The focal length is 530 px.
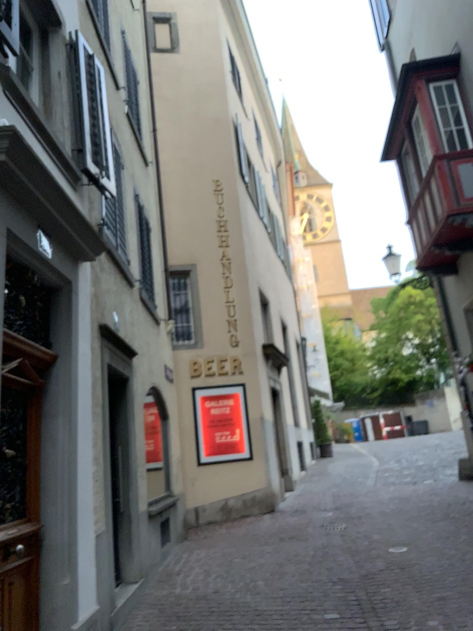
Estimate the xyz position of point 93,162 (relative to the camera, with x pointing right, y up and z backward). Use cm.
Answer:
(-117, 123, -433)

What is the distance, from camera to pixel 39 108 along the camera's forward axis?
4031 millimetres

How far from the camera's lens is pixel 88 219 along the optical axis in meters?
4.05

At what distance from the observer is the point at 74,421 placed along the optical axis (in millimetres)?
3559

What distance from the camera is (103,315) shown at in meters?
4.61

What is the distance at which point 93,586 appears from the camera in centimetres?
367

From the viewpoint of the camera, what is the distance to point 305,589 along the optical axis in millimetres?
4750

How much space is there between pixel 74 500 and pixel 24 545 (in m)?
0.54

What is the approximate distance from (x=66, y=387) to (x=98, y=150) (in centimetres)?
205

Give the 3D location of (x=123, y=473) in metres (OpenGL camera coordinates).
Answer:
(-1.04, -1.45, -4.83)

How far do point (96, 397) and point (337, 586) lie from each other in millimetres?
2750

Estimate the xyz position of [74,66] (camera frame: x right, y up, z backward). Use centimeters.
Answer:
(-136, 205, -441)

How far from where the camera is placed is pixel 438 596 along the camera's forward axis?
4289 mm

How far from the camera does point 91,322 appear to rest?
3.98 meters

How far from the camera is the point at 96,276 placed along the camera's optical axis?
4.38m
